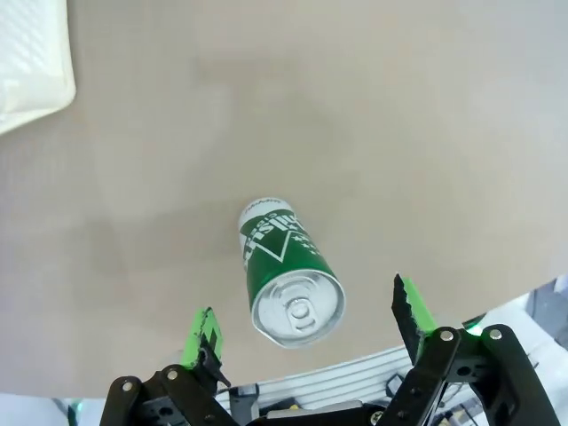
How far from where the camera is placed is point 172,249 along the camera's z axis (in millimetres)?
279

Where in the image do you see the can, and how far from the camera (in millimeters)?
(287, 272), 158 millimeters

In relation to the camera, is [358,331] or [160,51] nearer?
[160,51]

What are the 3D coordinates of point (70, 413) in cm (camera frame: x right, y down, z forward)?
(-45.4, 38.5, 47.1)

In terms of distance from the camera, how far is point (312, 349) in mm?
355

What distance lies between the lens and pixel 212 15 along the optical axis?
21.5cm

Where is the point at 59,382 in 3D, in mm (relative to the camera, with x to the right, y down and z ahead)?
(-302, 205, 308)

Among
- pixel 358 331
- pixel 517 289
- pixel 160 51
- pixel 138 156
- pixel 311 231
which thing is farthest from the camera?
pixel 517 289

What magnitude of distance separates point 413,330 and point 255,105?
21.0 cm

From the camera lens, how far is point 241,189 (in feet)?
0.894

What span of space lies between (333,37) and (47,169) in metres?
0.278

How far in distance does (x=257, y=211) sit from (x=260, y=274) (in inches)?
3.50

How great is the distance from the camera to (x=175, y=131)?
244 mm

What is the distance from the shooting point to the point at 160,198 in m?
0.261

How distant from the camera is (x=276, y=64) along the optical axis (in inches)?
9.46

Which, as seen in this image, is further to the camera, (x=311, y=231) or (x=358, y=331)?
(x=358, y=331)

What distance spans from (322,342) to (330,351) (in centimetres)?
2.0

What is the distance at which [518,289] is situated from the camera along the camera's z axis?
1.342 feet
